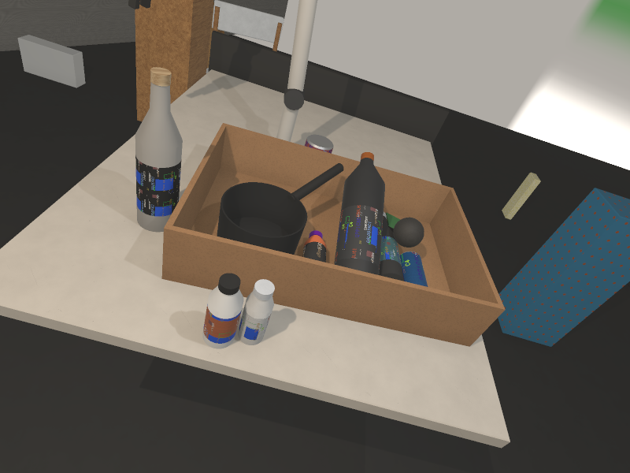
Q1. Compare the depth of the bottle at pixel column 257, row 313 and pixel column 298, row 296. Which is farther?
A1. Pixel column 298, row 296

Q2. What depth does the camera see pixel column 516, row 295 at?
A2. 2044 millimetres

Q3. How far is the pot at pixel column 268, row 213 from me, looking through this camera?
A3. 851 millimetres

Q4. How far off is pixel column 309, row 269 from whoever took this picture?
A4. 640 millimetres

